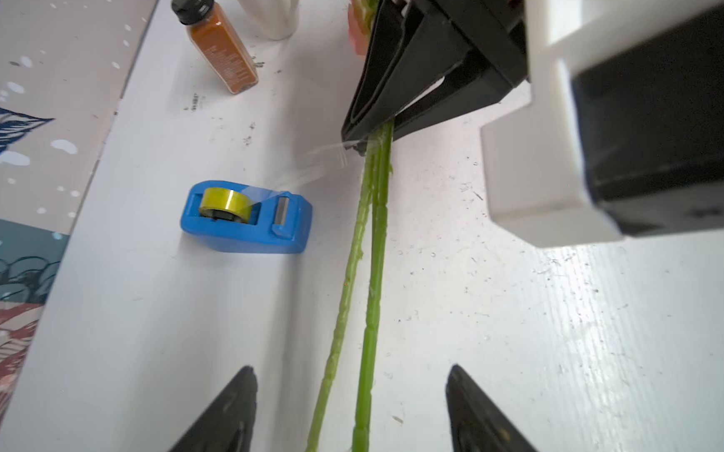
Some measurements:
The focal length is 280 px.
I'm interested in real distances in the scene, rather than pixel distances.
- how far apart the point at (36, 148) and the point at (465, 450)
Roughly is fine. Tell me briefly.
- I'd say 0.56 m.
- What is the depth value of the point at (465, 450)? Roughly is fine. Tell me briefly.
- 0.08 m.
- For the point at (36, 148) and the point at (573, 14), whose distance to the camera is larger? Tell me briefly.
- The point at (36, 148) is more distant.
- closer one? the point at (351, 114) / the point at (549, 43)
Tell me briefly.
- The point at (549, 43) is nearer.
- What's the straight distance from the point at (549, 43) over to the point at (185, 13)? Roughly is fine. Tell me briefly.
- Estimated: 0.36 m.
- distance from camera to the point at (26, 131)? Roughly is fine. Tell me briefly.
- Around 0.34 m.
